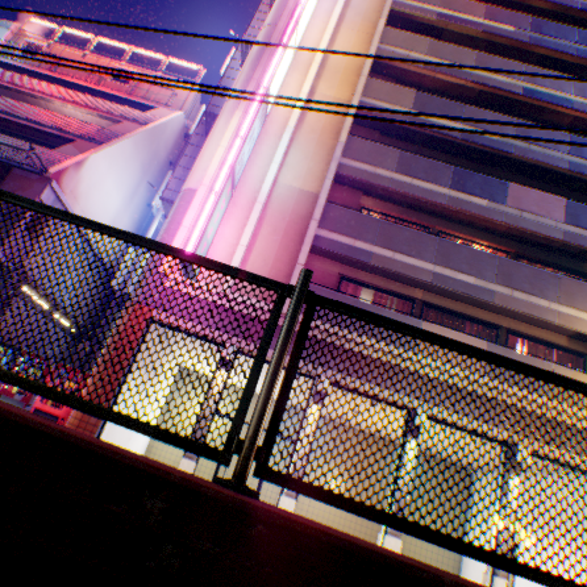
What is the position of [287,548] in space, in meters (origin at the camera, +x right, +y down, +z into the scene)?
(-0.03, 0.99, 1.65)

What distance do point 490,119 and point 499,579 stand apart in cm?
1533

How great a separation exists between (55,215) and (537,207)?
54.6ft

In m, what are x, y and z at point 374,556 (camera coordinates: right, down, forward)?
(0.31, 1.03, 1.69)

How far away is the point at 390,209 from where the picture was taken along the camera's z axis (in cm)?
1659

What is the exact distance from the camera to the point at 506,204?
15620 millimetres

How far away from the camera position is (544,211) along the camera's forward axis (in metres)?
15.7

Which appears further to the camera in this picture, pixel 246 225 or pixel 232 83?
pixel 232 83

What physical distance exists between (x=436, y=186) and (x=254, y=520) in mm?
15539

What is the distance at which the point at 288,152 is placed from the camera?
612 inches

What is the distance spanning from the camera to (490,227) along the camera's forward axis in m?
16.5

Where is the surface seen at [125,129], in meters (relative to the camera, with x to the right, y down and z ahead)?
(-7.61, -7.36, 18.26)

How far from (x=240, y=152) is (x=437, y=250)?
23.8 ft

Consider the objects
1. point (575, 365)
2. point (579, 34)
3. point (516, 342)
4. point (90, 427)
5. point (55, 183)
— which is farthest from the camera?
point (579, 34)

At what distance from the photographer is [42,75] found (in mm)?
22264

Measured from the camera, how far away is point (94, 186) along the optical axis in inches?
616

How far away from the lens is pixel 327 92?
16.9 meters

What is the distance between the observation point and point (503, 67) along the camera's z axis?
18289 mm

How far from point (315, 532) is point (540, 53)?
2388cm

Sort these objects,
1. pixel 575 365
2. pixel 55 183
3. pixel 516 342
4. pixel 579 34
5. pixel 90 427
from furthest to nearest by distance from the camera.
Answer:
1. pixel 579 34
2. pixel 516 342
3. pixel 575 365
4. pixel 55 183
5. pixel 90 427

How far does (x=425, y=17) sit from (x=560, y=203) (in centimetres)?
1007

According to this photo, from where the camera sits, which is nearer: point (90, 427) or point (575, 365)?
point (90, 427)

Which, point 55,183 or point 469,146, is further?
point 469,146
